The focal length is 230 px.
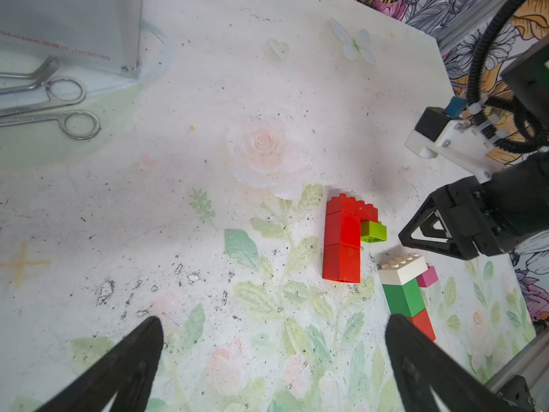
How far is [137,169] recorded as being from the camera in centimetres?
22.8

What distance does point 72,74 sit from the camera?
221mm

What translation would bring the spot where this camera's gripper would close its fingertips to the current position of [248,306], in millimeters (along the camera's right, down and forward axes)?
(-29, 50, 148)

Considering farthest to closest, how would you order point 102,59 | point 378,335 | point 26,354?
point 378,335, point 102,59, point 26,354

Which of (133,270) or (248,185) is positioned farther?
(248,185)

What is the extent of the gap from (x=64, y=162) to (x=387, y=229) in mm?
401

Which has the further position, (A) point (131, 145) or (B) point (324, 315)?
(B) point (324, 315)

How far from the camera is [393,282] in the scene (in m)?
0.314

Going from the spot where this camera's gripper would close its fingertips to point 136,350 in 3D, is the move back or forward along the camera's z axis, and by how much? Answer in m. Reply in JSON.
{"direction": "back", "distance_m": 0.017}

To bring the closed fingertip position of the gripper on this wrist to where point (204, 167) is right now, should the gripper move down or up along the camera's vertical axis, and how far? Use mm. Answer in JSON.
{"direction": "up", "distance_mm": 88}

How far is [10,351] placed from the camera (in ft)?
0.549

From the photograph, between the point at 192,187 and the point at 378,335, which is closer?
the point at 192,187

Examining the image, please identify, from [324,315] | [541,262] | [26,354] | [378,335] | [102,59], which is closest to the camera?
[26,354]

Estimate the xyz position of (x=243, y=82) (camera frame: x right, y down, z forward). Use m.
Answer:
(-0.042, -0.155, 0.306)

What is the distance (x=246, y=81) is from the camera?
0.309 meters

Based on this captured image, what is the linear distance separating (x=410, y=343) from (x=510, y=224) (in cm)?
19.7

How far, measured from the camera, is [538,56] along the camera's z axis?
5.56 inches

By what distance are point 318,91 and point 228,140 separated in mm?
182

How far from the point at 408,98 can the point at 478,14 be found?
0.376m

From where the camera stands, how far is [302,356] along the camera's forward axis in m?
0.257

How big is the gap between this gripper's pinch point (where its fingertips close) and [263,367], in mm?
176

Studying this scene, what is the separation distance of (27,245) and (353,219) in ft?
1.027

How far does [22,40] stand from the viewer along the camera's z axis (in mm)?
195

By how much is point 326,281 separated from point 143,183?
0.231m

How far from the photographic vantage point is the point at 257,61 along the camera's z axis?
0.325 metres

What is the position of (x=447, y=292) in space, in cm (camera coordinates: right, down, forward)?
(29.2, 13.6, 38.9)

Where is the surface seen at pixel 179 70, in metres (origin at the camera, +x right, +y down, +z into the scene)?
(-0.112, -0.150, 0.271)
